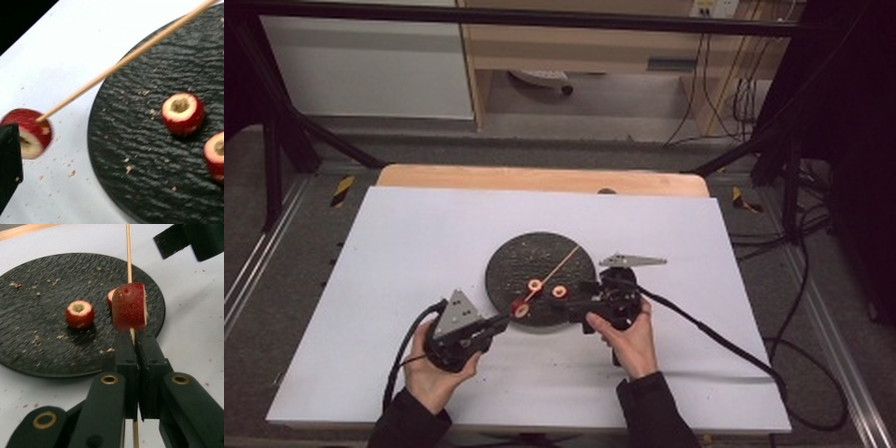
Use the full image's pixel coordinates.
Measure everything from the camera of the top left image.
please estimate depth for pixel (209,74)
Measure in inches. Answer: Maybe 8.7 in.
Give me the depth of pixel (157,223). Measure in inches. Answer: It's roughly 6.2 in from the lens.
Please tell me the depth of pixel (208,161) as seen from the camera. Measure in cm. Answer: 15.8 cm from the camera.
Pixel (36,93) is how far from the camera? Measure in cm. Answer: About 35.6 cm from the camera.
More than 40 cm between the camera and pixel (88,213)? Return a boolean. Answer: false
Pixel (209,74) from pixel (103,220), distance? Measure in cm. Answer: About 14.2 cm, straight-line.
